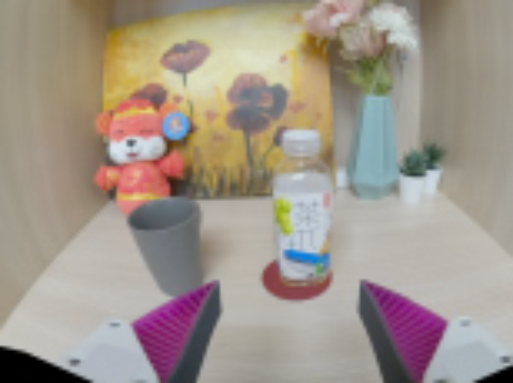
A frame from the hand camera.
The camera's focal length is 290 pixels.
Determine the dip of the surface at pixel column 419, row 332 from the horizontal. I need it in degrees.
19 degrees.
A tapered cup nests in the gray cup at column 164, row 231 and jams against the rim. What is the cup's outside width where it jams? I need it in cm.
8.3 centimetres.
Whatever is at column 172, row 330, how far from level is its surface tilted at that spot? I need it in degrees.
21 degrees.
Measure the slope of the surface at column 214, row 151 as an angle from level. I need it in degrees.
79 degrees.
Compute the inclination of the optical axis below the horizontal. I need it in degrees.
23 degrees.
